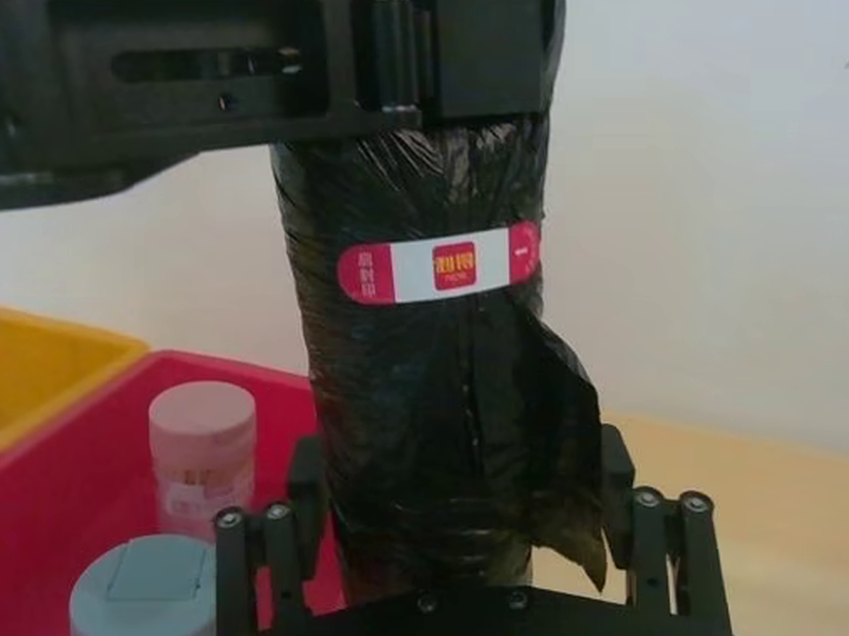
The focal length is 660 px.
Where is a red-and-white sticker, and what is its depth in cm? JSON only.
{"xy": [431, 270], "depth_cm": 10.2}
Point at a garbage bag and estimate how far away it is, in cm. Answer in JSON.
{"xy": [459, 409], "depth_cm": 11.5}
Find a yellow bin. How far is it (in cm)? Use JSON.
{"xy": [32, 367], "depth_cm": 41.5}
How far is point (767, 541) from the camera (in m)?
0.381
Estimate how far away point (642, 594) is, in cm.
11.2
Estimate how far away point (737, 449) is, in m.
0.371
